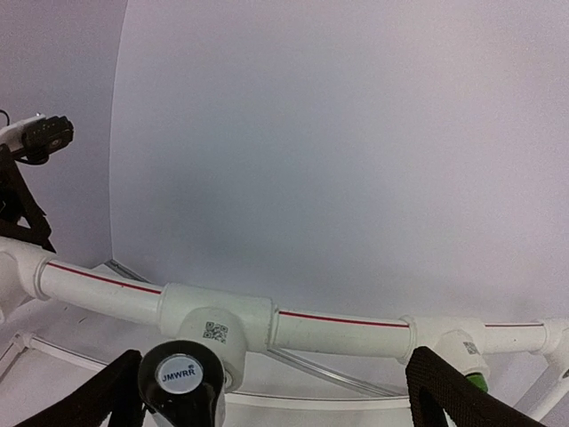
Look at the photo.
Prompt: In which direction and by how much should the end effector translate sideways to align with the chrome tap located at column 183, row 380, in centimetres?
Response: 3.2 centimetres to the left

